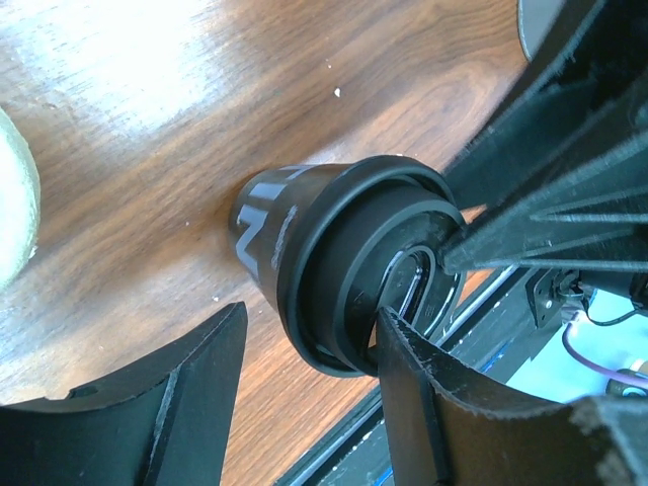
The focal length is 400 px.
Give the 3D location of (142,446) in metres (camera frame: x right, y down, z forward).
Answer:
(-0.031, 0.033, 0.065)

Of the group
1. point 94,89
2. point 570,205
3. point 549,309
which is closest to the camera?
point 570,205

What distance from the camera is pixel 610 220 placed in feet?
0.45

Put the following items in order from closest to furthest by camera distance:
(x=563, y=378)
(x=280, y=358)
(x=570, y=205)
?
1. (x=570, y=205)
2. (x=280, y=358)
3. (x=563, y=378)

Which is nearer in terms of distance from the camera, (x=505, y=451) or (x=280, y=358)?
(x=505, y=451)

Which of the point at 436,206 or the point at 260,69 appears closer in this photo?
the point at 436,206

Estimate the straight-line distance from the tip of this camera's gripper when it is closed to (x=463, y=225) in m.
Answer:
0.07

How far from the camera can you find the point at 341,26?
21.8cm

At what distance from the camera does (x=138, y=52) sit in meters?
0.17

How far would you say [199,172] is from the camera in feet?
0.65

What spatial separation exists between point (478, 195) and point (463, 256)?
1.38 inches

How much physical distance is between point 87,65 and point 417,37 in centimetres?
18.8

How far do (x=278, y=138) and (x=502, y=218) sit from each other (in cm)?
12.8

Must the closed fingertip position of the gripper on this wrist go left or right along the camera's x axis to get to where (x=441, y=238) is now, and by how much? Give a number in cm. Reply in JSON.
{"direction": "right", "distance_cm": 5.1}

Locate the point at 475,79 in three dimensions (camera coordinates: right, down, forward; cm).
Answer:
(10.7, -12.3, 28.9)

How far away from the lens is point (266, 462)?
280 mm

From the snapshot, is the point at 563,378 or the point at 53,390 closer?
the point at 53,390

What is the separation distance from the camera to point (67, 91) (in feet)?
0.52

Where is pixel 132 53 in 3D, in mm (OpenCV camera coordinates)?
(-85, -83, 168)

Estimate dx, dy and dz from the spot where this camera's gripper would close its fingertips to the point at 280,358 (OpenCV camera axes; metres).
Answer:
(-0.025, 0.050, 0.113)

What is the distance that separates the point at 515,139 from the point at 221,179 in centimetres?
13.9

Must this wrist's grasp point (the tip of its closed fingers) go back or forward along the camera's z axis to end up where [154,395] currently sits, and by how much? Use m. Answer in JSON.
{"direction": "back", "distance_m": 0.078}

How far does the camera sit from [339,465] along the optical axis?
0.32 meters

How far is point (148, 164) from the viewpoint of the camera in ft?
0.60

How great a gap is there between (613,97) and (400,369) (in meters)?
0.13

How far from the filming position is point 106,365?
0.652 feet

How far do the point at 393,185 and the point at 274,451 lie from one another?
0.752 feet
